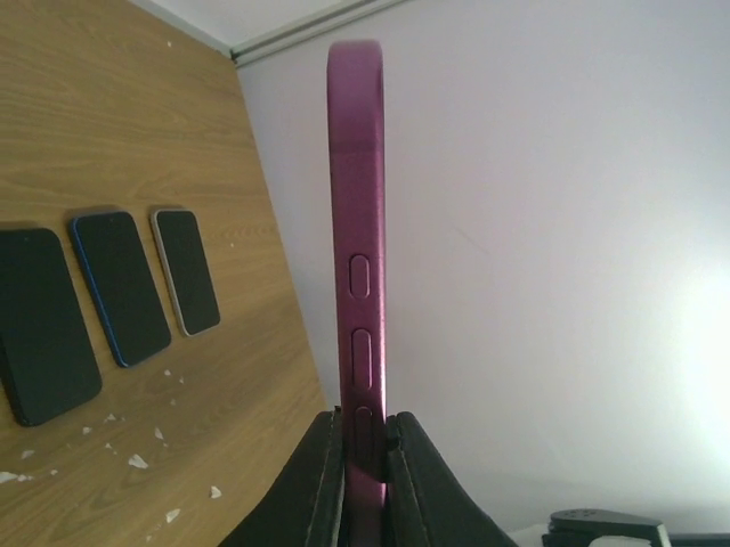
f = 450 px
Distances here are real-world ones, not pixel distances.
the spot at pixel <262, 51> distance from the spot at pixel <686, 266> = 785 millimeters
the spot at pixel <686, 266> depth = 688 millimeters
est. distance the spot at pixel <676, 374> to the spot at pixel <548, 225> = 319 millimeters
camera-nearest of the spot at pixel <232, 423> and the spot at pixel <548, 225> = The spot at pixel <232, 423>
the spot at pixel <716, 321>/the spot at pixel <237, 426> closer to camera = The spot at pixel <237, 426>
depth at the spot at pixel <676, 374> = 718 millimeters
